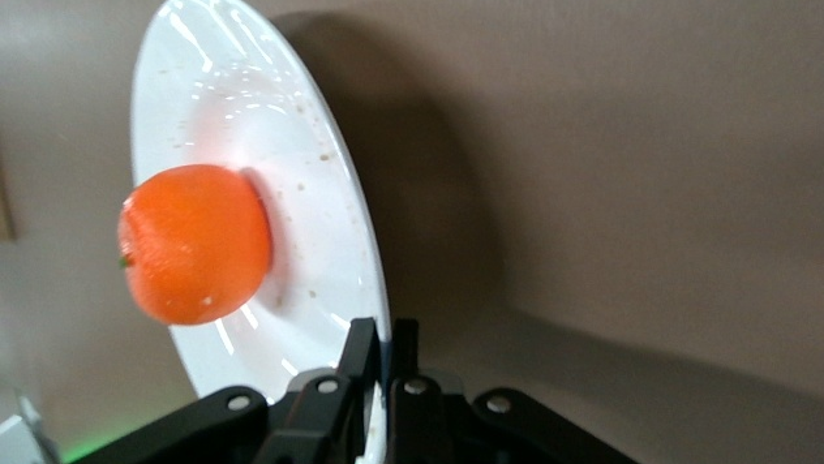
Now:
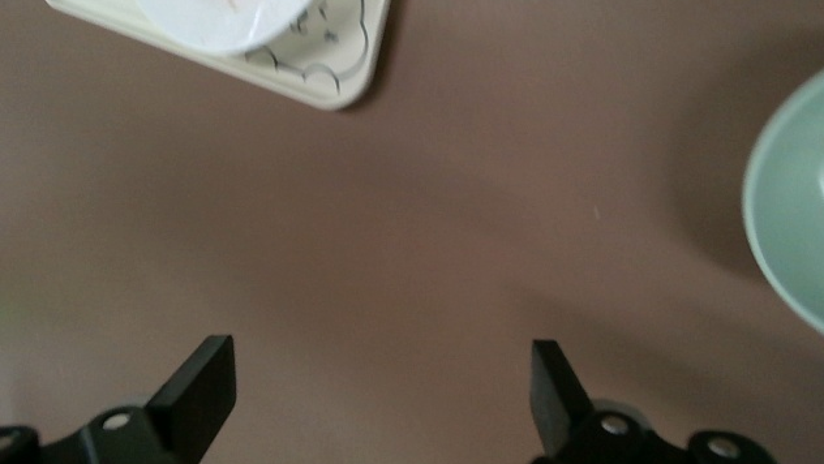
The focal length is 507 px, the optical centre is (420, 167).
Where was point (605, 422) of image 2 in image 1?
on the gripper
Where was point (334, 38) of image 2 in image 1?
out of view
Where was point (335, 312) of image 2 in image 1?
[614, 248]
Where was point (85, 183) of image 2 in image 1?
hidden
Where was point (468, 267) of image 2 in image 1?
out of view
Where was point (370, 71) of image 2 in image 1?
out of view
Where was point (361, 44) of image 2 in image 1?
out of view
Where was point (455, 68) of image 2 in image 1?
out of view
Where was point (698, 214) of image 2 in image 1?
out of view
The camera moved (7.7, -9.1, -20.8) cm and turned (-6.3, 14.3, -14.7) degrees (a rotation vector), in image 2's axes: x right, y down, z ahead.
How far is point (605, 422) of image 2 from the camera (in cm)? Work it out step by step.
Same point in image 1: it moves with the camera, so can't triangulate
Depth ≈ 10.4 cm
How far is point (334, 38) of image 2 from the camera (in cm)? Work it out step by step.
Same point in image 1: out of view, so can't triangulate
Depth ≈ 33.7 cm
